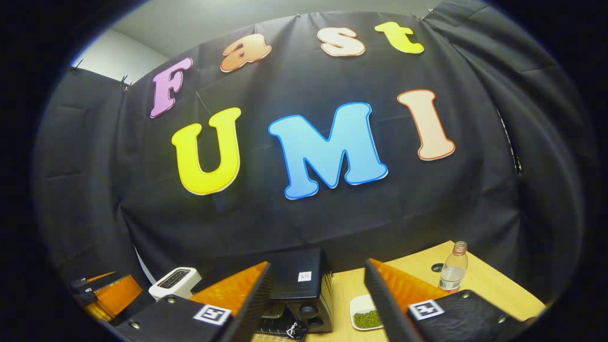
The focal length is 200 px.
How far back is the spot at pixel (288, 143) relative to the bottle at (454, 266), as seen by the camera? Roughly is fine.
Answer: 32cm more distance.
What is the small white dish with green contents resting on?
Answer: It is resting on the light wooden table.
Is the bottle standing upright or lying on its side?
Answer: The bottle is standing upright.
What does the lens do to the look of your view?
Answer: It gives a wide fisheye view, with curved distortion and dark, rounded edges around the picture.
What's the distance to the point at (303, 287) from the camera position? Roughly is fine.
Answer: The point at (303, 287) sits about 31cm away.
